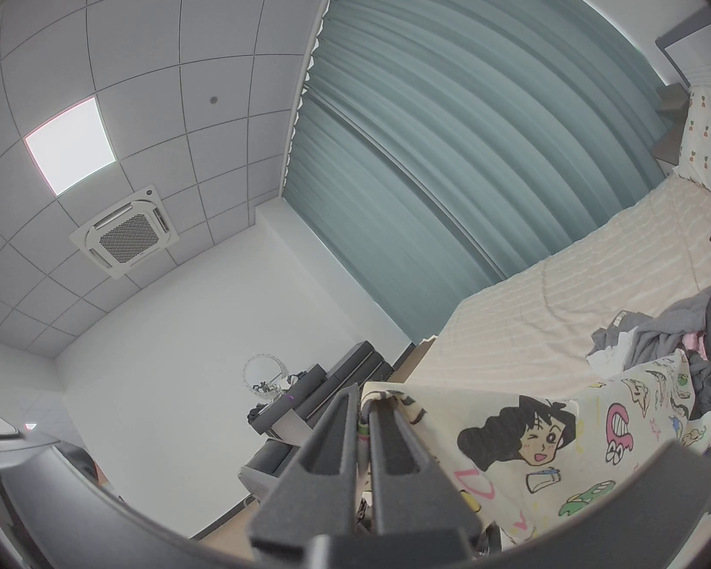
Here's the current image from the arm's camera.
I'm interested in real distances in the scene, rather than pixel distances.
1. I want to know how far the point at (343, 115) is from the point at (233, 443).
roughly 3.69 metres
2. Camera-to-point at (430, 191) range?
roughly 1.60 metres
3. If I drew a straight line from the point at (406, 272) to the point at (200, 382), how long would it be?
roughly 2.75 metres
4. How far off is the point at (221, 412) from whoever took this picture?
roughly 2.23 metres
5. distance the point at (430, 191) and the point at (246, 275)
roughly 2.55 metres
